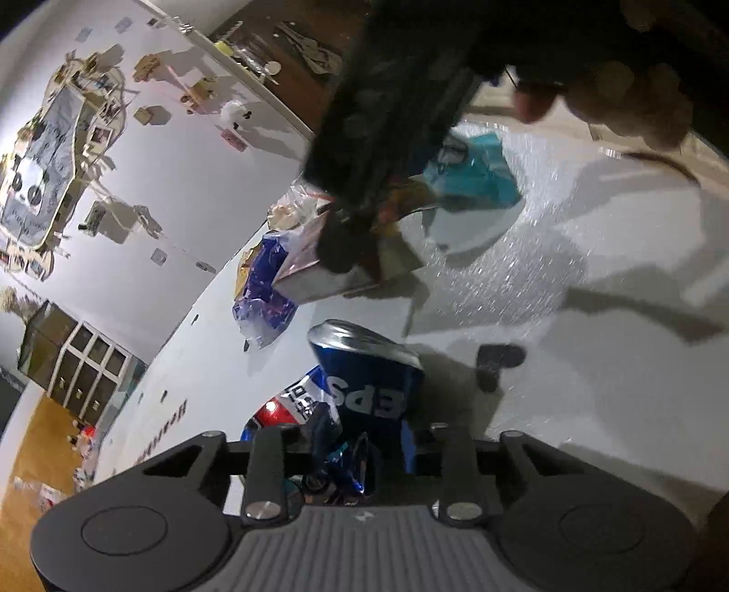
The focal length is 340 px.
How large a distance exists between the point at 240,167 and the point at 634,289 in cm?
115.7

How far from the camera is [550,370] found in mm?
132

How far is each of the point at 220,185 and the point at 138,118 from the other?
15.95 inches

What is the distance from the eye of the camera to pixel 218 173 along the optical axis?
97.9 cm

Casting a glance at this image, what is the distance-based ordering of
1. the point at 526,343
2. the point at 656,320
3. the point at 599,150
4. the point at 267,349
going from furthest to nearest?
the point at 267,349 → the point at 599,150 → the point at 526,343 → the point at 656,320

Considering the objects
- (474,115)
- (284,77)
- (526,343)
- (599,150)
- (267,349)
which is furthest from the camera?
(284,77)

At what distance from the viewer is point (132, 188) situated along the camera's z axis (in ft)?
2.944

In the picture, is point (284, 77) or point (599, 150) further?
point (284, 77)

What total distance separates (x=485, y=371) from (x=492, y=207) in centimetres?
12.3

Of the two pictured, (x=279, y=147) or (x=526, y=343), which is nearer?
(x=526, y=343)

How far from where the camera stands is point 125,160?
833mm

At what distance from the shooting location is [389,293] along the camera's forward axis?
0.239 m

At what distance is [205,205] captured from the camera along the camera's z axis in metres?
1.028

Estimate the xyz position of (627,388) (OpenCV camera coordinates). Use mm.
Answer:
(103, 22, 103)

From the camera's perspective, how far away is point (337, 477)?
12.1 cm

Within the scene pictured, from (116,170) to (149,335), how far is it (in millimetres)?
691

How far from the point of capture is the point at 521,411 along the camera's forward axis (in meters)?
0.131

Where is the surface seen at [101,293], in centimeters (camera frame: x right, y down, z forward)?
(-105.2, -15.8, 105.8)

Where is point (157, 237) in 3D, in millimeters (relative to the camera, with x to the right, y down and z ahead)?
(-744, -344, 1031)

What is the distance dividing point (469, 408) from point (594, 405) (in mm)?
58

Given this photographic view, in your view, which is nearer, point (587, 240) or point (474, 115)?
point (587, 240)

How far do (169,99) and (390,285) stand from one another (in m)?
1.106

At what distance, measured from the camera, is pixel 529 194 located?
0.638 feet
